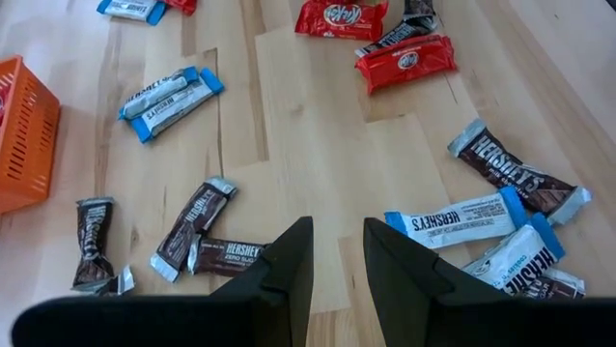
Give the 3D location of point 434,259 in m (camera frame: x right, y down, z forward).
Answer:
(0.030, 0.020, 0.073)

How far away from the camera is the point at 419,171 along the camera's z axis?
0.244 m

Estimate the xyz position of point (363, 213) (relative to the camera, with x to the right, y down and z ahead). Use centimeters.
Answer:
(4.3, 3.0, 24.0)

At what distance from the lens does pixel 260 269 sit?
68mm

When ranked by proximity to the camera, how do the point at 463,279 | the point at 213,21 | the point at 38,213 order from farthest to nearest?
the point at 213,21
the point at 38,213
the point at 463,279

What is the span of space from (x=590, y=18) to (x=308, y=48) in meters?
0.250

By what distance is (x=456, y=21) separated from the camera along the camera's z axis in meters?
0.297

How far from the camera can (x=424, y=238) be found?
20.8 cm

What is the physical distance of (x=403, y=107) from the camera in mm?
270

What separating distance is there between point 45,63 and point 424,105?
1.508 ft

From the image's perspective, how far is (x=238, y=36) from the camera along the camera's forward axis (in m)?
0.347

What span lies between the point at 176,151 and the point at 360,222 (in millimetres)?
187

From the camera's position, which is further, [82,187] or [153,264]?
[82,187]

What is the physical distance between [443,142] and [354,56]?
0.398 feet

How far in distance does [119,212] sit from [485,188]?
1.013ft

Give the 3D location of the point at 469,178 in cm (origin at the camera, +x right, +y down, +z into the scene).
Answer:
(12.2, 0.4, 23.4)

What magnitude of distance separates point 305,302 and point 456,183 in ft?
0.634

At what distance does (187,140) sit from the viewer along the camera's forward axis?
302 mm

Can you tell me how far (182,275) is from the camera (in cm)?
24.8

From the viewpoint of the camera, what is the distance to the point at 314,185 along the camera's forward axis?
0.845 feet

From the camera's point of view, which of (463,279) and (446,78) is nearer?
(463,279)

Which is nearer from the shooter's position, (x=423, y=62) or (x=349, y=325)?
(x=349, y=325)

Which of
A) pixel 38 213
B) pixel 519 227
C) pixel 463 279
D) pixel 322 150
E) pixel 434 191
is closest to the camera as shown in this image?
pixel 463 279
